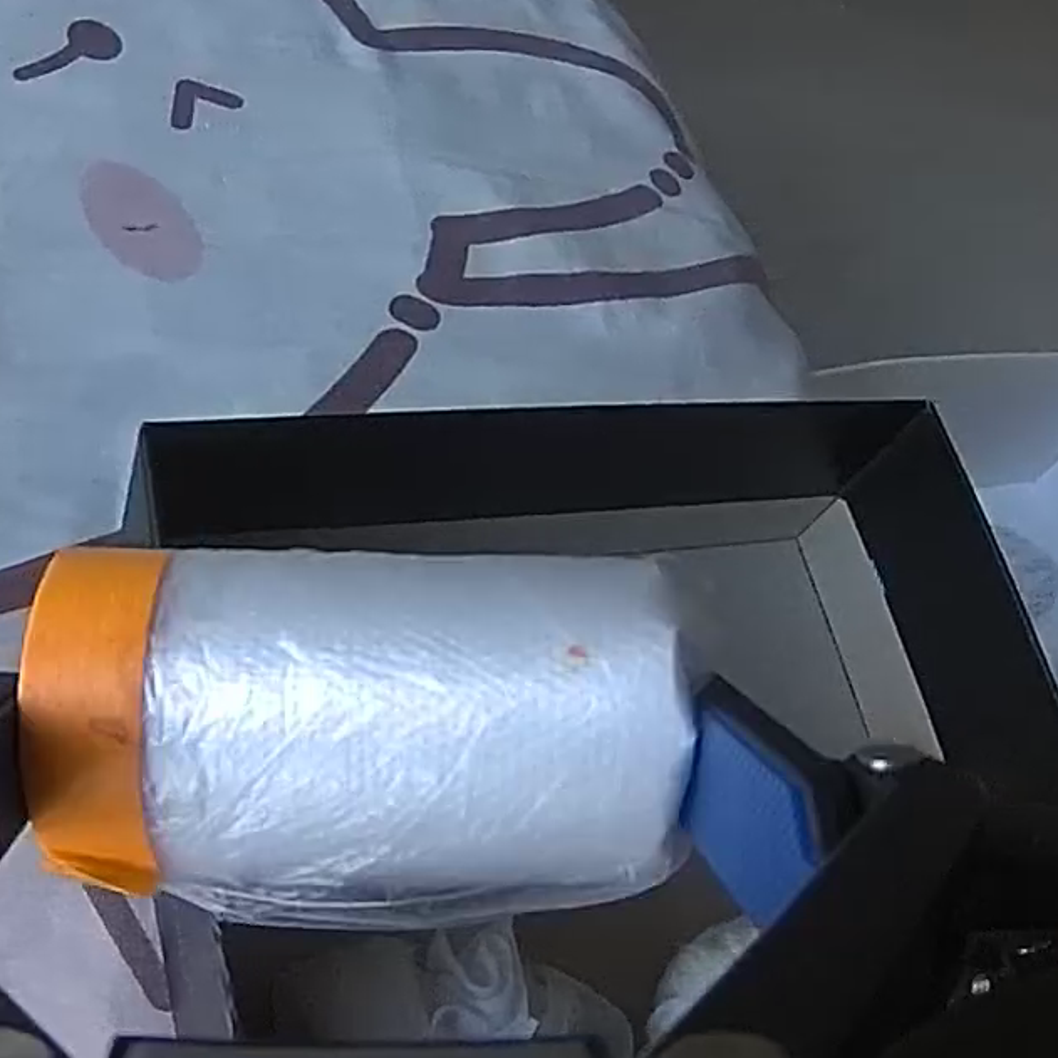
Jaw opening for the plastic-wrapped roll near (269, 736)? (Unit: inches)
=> 1.7 inches
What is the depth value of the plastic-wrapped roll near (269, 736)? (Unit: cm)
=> 12.9 centimetres
